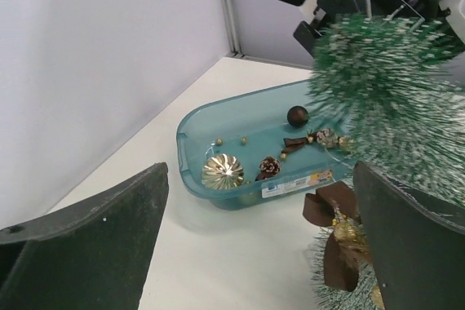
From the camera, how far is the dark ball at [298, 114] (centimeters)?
68 cm.
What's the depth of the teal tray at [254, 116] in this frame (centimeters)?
70 cm.
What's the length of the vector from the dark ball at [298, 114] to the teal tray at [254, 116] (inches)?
4 in.
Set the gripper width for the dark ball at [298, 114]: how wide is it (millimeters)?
44 mm.
